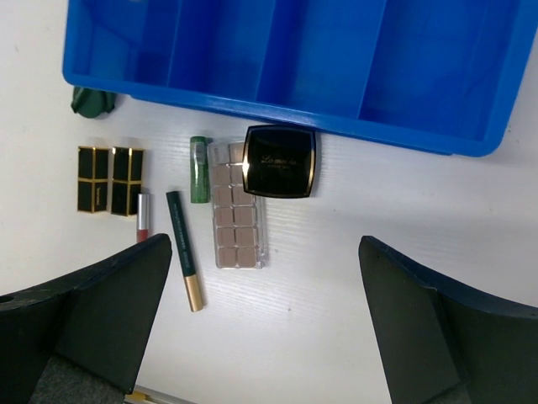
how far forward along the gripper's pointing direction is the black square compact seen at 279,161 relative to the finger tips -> The black square compact seen at 279,161: 13.9 centimeters.
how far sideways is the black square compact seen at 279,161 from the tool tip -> For the black square compact seen at 279,161: 0.8 centimeters right.
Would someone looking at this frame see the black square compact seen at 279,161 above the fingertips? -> Yes.
